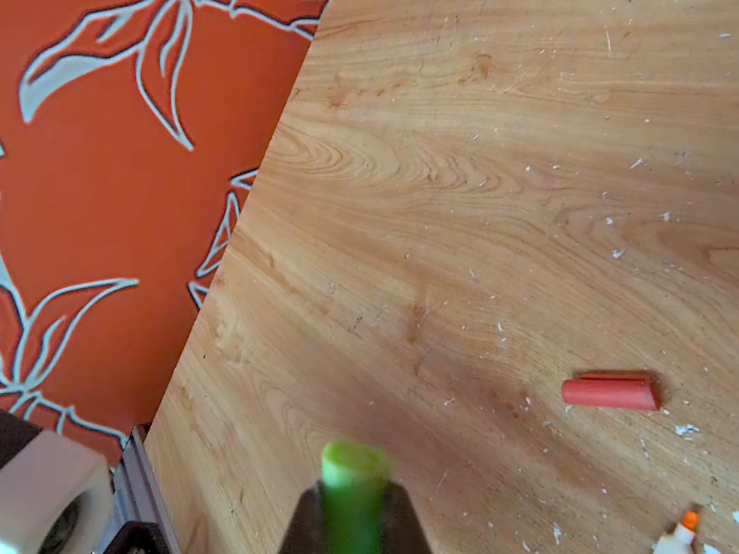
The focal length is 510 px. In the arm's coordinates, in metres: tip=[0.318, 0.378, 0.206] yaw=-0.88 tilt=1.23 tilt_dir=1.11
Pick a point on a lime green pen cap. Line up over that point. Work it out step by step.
Lime green pen cap: at (354, 462)
Where the gripper would land: (349, 512)
Offset right in the image ~ 0.004 m
Offset up in the image ~ 0.007 m
Image right, in the arm's axes = (cos(yaw), sin(yaw)) = (cos(-0.88), sin(-0.88)) = (0.637, -0.771)
Image up, in the arm's axes = (-sin(yaw), cos(yaw)) = (0.771, 0.637)
Move = offset right * image right + offset up * image up = 0.004 * (0.637, -0.771) + 0.007 * (0.771, 0.637) = (0.008, 0.001) m
Goal = tip + move = (0.318, 0.378) + (0.008, 0.001) = (0.326, 0.379) m
Distance to move = sqrt(0.008**2 + 0.001**2) = 0.008 m
Lined up already (within 0.02 m)? 0.008 < 0.02, so yes
